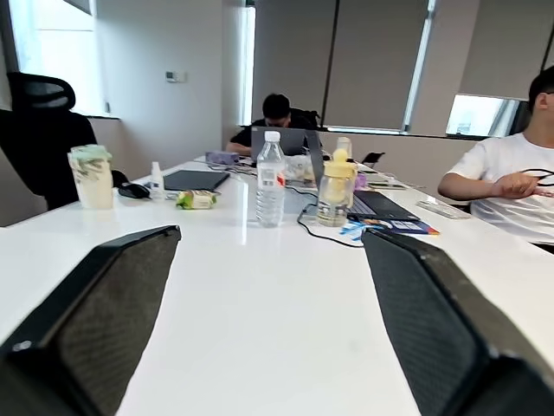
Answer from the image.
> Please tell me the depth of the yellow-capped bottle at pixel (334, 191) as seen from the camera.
The yellow-capped bottle at pixel (334, 191) sits about 66.5 centimetres away.
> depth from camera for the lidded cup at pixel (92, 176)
Estimated at 65.0 centimetres.
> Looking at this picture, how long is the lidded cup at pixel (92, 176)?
That's around 16.2 centimetres.
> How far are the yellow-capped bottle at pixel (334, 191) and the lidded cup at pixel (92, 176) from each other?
That's roughly 60.5 centimetres.
